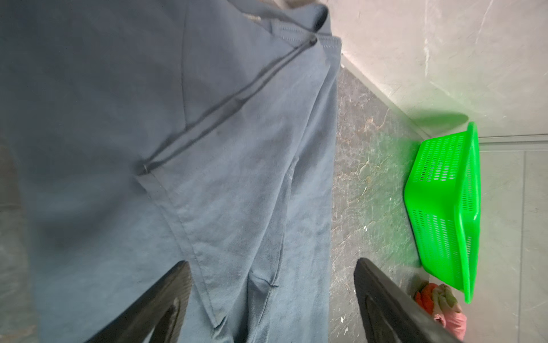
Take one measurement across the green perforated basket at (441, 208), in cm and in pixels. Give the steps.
True size ≈ 34.0 cm
Edge pixels: (442, 136), (442, 281)
Size in the image = 281 - 136 = 145 px
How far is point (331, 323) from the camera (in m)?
0.257
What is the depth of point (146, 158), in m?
0.120
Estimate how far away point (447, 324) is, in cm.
42.2
